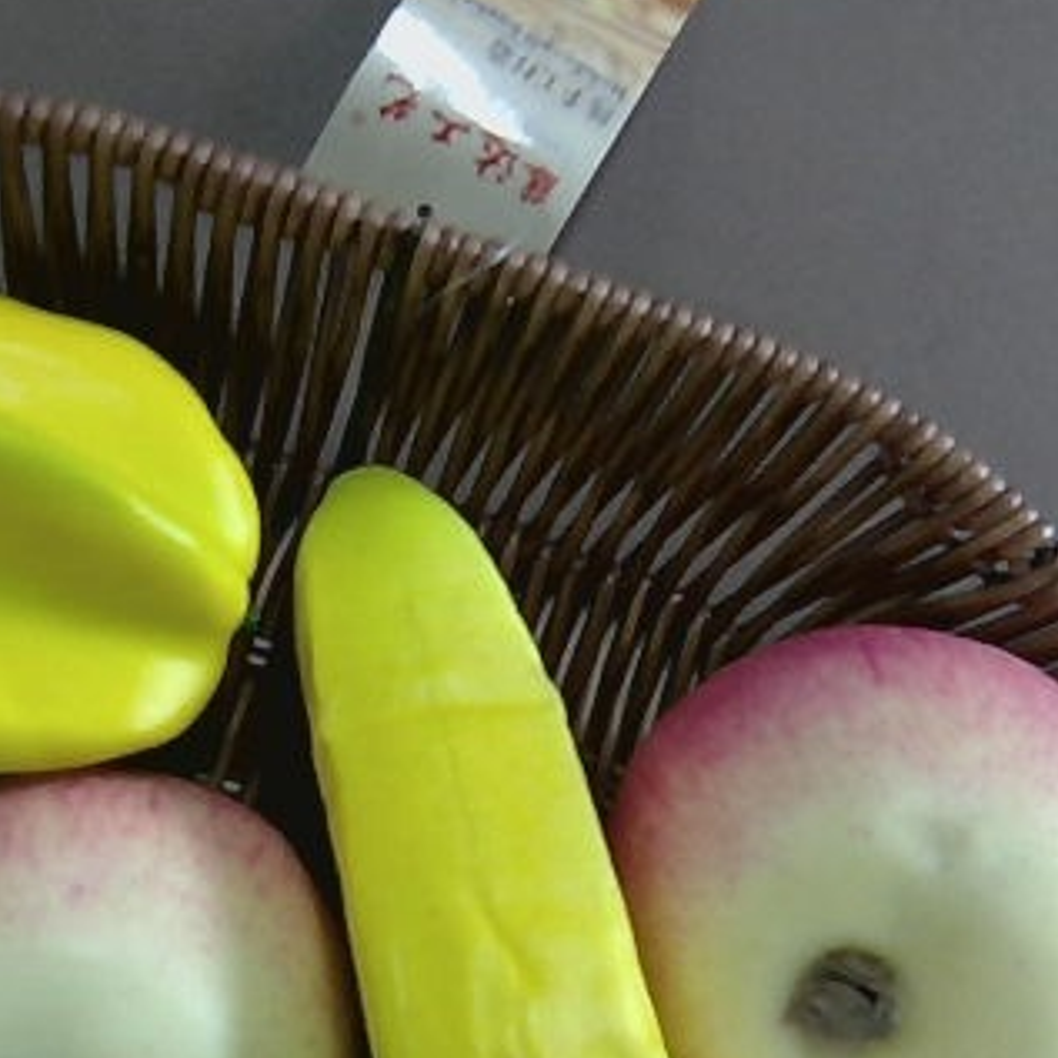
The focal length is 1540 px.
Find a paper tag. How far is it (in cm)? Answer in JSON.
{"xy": [498, 85], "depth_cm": 25.7}
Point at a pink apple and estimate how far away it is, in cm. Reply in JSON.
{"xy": [899, 859], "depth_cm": 18.5}
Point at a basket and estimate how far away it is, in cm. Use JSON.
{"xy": [682, 492], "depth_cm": 24.3}
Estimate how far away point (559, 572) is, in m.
0.256
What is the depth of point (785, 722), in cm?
19.7
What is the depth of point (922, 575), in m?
0.239
